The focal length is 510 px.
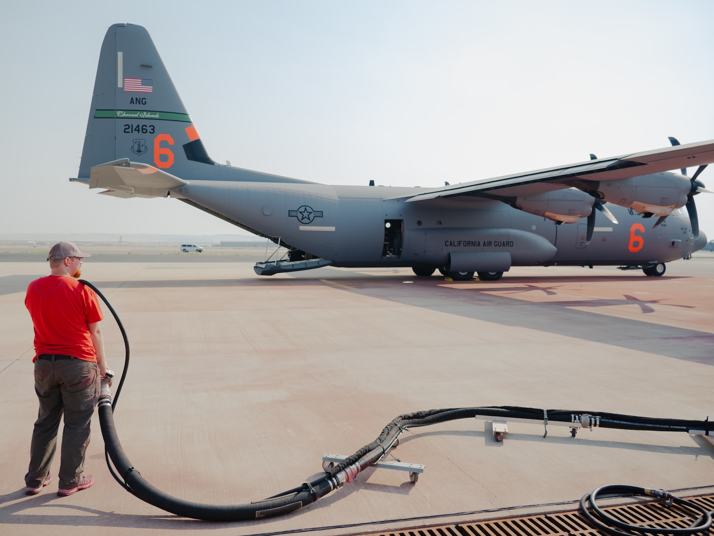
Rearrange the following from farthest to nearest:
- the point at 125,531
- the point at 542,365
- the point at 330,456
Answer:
the point at 542,365
the point at 330,456
the point at 125,531

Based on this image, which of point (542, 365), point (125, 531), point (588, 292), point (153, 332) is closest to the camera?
point (125, 531)

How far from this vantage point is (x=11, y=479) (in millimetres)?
3603

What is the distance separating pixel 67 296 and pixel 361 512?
8.26ft

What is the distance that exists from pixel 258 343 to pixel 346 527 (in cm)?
532

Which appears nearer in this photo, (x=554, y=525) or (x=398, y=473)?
(x=554, y=525)

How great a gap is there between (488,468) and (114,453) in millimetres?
2702

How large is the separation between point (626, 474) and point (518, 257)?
17.0m

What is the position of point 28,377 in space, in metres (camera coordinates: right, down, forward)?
(-3.92, 1.31, 6.01)

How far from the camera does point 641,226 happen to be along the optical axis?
21618 mm

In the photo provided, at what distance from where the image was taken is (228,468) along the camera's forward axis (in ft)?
12.6

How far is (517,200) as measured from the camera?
59.6 ft

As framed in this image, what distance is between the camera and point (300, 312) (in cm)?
1143

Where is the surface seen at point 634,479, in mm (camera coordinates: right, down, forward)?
(2081, 1590, 3817)

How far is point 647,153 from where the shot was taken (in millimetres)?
12790

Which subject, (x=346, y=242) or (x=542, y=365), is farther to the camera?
(x=346, y=242)

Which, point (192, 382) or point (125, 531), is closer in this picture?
point (125, 531)

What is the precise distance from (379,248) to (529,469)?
51.1 ft

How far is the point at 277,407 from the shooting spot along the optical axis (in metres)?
5.21

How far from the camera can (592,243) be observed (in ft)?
69.4

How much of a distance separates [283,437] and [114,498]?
1418 millimetres

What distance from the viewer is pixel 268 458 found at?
13.2 feet

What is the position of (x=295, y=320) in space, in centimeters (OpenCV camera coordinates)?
(-127, 108, 1046)
